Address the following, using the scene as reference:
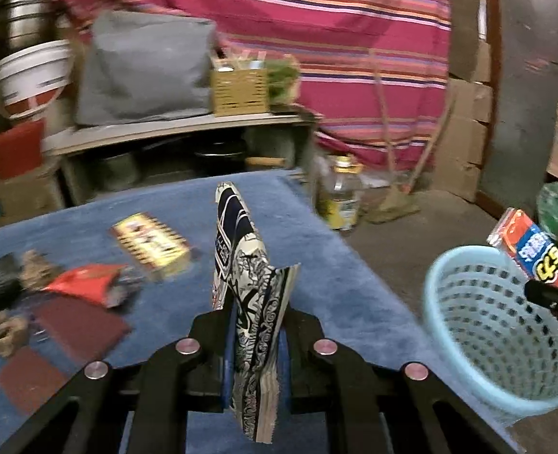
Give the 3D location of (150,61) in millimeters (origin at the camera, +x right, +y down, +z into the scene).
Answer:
(-347, -458, 674)

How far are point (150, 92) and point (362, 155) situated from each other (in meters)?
1.02

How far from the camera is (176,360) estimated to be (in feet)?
0.22

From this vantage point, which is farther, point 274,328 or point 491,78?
point 491,78

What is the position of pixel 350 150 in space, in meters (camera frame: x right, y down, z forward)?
(0.348, -0.363, 1.366)

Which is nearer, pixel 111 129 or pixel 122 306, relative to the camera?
pixel 122 306

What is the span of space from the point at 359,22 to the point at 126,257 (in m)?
1.31

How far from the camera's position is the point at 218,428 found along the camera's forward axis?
0.17 metres

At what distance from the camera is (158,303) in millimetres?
277

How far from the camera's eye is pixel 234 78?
0.74m

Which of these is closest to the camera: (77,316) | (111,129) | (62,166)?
(77,316)

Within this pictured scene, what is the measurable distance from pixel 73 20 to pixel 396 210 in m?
1.66

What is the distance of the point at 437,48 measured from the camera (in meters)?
1.20

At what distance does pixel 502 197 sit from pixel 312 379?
70.19 inches

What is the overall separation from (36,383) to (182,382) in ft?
0.76

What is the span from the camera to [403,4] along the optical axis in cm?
105.3

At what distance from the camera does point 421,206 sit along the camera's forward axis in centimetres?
147.8

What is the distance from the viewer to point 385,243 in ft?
3.98

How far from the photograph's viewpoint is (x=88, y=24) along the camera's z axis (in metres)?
0.76

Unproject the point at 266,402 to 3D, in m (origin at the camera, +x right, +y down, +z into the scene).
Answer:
(-0.003, 0.059, 0.088)

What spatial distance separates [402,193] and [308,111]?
0.86m

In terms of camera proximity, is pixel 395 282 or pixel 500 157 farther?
pixel 500 157

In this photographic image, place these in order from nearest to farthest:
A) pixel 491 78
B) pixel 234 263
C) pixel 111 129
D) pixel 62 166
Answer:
1. pixel 234 263
2. pixel 62 166
3. pixel 111 129
4. pixel 491 78
